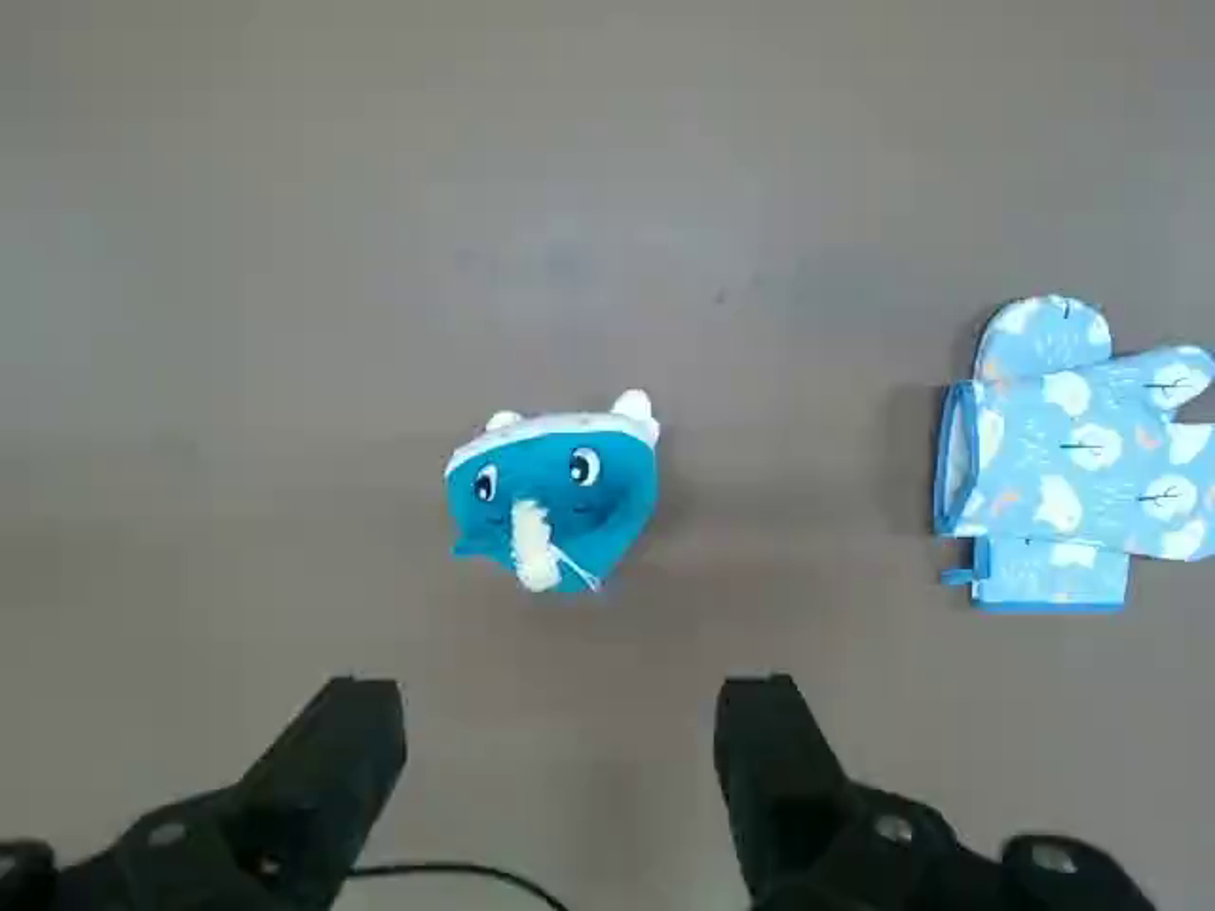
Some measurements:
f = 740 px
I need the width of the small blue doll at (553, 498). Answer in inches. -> The small blue doll at (553, 498): about 5.3 in.
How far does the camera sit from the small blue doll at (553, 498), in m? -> 0.431 m.
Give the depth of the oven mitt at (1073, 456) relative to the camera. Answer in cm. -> About 58.3 cm from the camera.
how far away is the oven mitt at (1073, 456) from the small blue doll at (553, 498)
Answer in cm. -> I'd say 43.2 cm.
